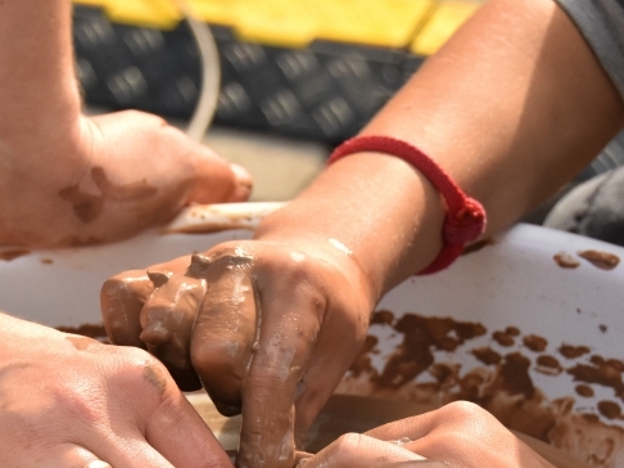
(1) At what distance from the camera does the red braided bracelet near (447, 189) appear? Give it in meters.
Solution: Approx. 0.845 m
